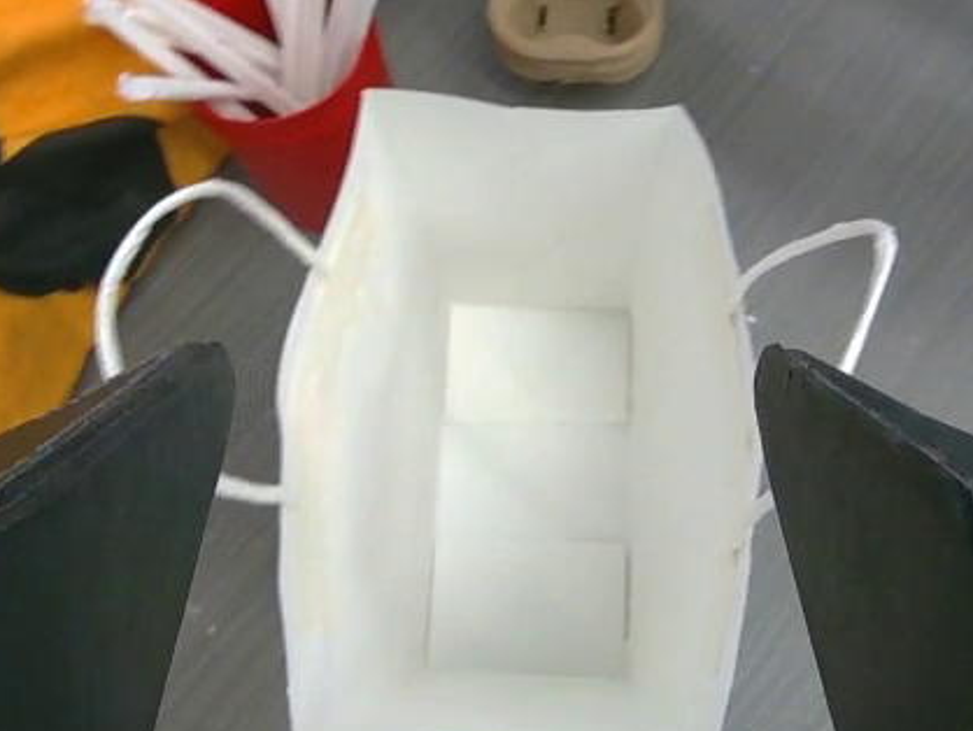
- Sideways adjustment for the red cup? I need it in inches.
- Left 4 inches
- What's the approach-axis offset to the red cup from the fingertips? I need it in inches.
- 11 inches
